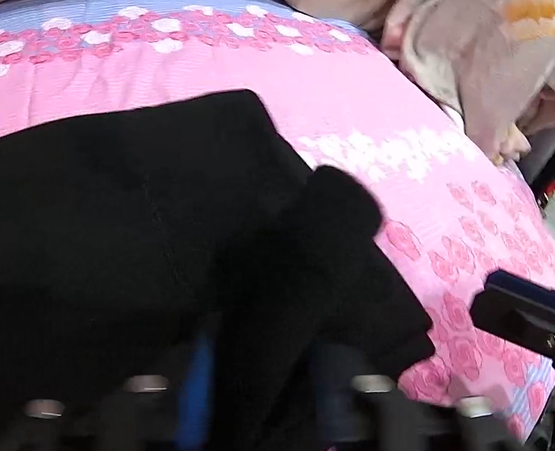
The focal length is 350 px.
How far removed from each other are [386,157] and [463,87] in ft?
1.081

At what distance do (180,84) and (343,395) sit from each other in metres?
0.301

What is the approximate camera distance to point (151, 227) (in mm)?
168

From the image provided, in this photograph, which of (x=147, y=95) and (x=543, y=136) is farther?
(x=543, y=136)

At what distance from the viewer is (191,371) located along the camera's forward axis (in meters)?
0.078

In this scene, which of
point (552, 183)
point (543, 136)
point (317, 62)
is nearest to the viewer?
point (317, 62)

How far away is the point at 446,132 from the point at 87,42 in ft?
1.564

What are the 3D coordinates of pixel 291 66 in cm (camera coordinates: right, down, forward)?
(1.9, -19.4, 39.8)

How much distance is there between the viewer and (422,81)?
519mm

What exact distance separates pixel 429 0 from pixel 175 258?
0.605m

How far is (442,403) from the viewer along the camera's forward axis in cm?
18.3

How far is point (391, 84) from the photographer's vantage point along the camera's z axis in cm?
47.4

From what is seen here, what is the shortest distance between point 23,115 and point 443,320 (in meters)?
0.357

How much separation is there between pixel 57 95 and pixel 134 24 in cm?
17.9

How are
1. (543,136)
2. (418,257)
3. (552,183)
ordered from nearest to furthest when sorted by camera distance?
(418,257)
(543,136)
(552,183)

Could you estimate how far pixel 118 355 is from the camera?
128 mm

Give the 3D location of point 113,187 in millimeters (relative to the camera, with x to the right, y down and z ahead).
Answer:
(-89, -21, 175)

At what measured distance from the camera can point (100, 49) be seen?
0.990ft

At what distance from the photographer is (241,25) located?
0.427 meters

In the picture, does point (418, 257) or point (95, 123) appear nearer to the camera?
point (95, 123)

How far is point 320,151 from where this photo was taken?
0.304 m

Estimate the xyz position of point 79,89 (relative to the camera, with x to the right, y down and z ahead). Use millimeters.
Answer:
(-170, -119, 251)

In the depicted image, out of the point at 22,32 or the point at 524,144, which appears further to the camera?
the point at 524,144
